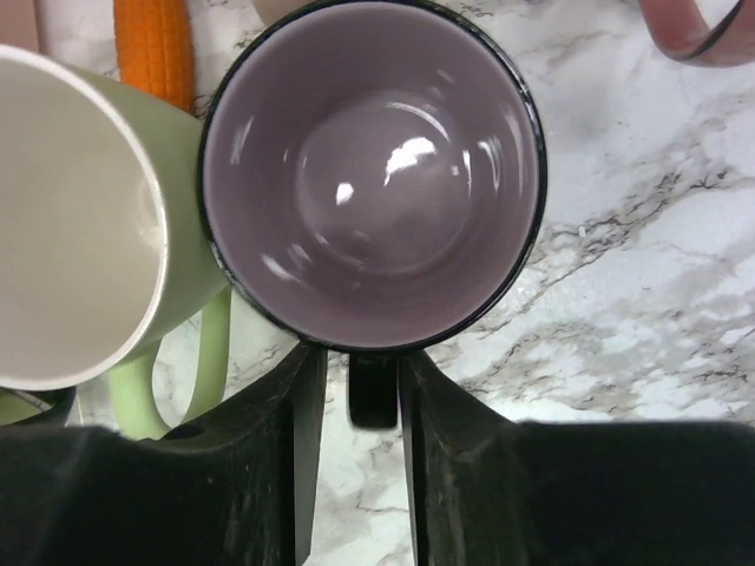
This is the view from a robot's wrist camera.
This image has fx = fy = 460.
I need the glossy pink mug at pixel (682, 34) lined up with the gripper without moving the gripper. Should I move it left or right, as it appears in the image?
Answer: left
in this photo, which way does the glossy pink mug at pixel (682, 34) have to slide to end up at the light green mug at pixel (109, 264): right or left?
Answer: left
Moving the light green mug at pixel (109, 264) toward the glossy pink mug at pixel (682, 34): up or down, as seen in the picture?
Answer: up
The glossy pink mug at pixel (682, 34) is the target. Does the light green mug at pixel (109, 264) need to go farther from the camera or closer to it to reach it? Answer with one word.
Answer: closer
